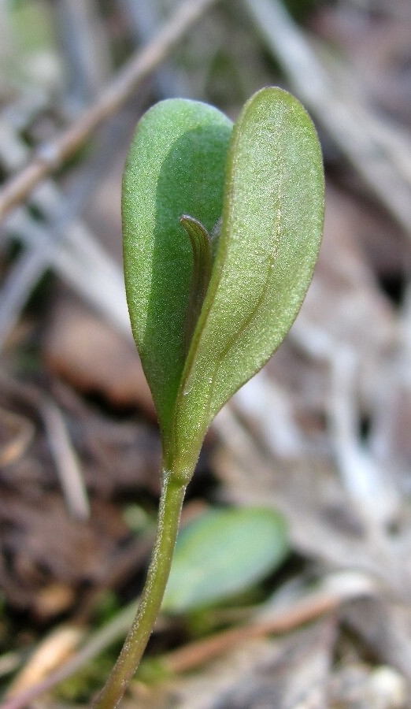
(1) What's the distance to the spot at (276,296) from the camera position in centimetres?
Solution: Somewhere near 4.3 centimetres.
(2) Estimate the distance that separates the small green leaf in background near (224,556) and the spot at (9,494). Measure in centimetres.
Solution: About 1.2 centimetres.
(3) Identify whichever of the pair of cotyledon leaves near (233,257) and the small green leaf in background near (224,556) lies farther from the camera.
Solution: The small green leaf in background.
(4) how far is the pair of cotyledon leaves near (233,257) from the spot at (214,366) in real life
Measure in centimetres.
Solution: 0.5 centimetres
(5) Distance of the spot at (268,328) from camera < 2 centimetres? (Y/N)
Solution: N
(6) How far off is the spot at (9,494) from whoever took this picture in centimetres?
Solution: The camera is 6.1 centimetres from the spot at (9,494).
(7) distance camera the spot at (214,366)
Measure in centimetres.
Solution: I'd say 4.3 centimetres.
